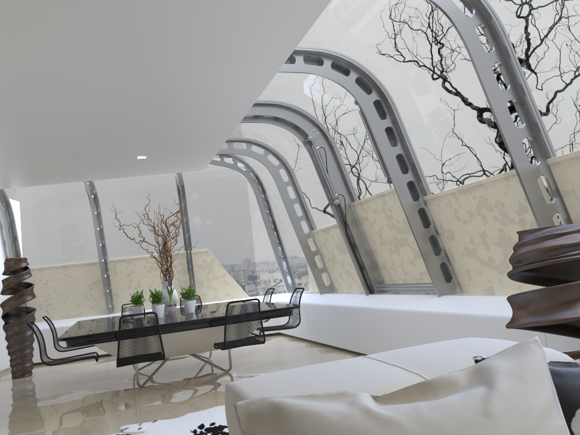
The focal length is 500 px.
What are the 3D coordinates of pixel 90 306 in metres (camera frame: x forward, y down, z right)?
(9.38, 1.66, -3.73)

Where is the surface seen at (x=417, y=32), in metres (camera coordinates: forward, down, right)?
(4.25, -1.57, 1.08)

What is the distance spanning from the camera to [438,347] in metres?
1.59

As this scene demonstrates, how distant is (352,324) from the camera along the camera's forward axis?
6333 millimetres

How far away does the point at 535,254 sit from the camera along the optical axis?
105 inches

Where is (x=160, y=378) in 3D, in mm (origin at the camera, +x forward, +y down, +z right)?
(6262, 2009, -1621)

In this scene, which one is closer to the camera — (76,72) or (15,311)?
(76,72)

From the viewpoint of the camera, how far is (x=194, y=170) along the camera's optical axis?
8.04m

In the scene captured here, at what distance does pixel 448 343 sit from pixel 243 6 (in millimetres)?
2586

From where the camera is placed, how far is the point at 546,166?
3.68 meters

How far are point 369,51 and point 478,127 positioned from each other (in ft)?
4.25

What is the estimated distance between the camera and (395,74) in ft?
15.8

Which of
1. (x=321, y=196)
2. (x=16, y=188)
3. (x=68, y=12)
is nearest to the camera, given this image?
(x=68, y=12)

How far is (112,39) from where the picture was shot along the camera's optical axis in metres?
3.55

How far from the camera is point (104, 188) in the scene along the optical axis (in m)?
9.02

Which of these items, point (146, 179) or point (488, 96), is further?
point (146, 179)

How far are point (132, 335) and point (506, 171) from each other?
3791 millimetres

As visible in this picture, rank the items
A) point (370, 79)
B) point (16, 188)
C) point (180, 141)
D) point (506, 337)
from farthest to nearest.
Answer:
point (16, 188) → point (180, 141) → point (370, 79) → point (506, 337)

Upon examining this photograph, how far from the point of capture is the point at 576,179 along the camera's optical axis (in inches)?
137

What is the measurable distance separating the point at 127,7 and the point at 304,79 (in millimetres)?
2703

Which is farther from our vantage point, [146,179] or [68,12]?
[146,179]

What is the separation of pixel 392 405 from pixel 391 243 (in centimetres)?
516

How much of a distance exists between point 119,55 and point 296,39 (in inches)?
53.2
